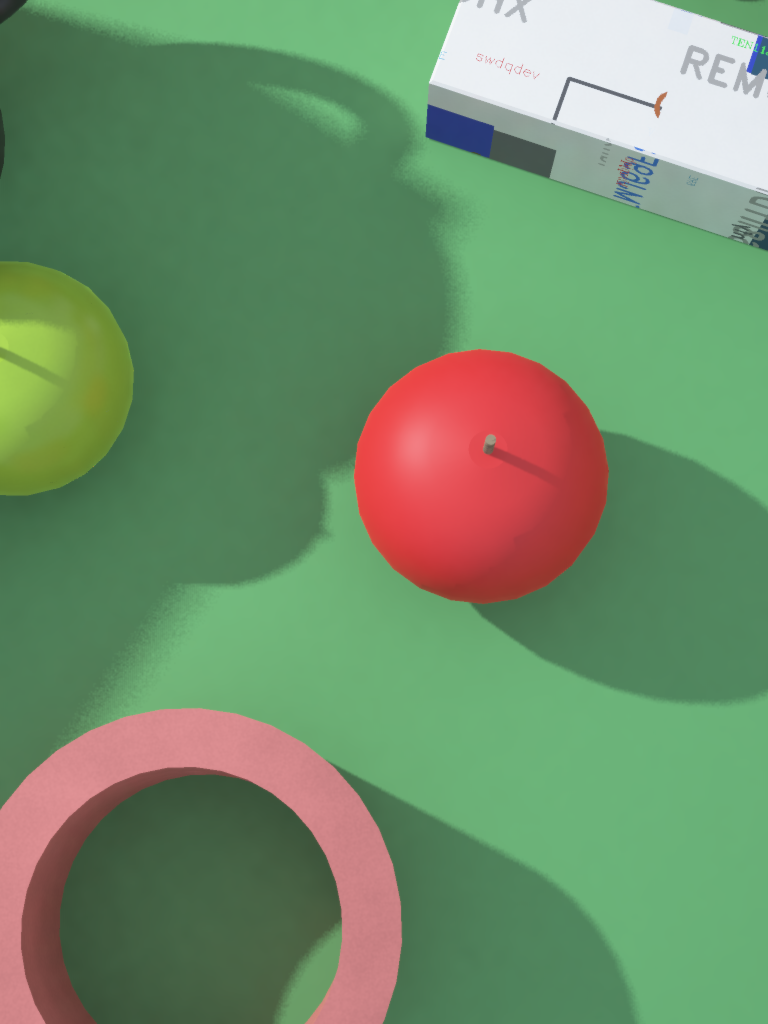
The distance between the lens and the spot at (732, 458) is 18.2 in.
The Euclidean distance from the spot at (54, 323) to the spot at (347, 444) measures 3.6 in.
Checking the spot at (620, 181) against the spot at (431, 469), the farther from the camera turns out to be the spot at (620, 181).
By my estimate, the spot at (54, 323) is 16.3 in from the camera.
The range from the camera to the spot at (396, 988) is 17.1 in.
The spot at (179, 495) has a depth from the camera of 18.1 in.
The distance between the lens and the spot at (347, 444) is 18.2 in.
